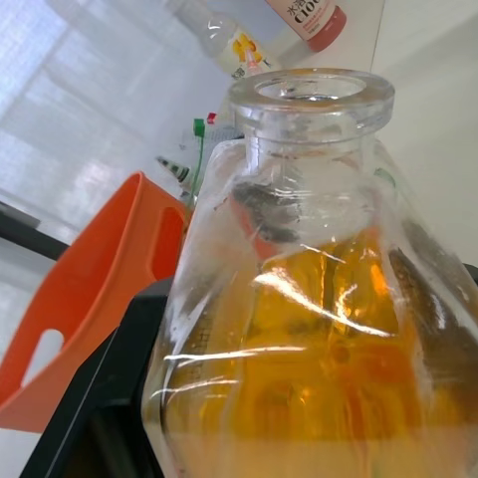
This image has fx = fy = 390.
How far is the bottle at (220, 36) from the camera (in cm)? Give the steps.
Physical size ≈ 5.5 cm
Edge pixels: (206, 52), (234, 22)
Size in pixels = √((234 − 206)² + (52 − 22)²) = 41 px
Distance = focal length × physical size / size in pixels = 390 × 5.5 / 41 = 52.3 cm
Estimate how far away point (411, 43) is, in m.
0.38
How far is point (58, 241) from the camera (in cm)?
62.3
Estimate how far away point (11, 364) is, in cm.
39.5
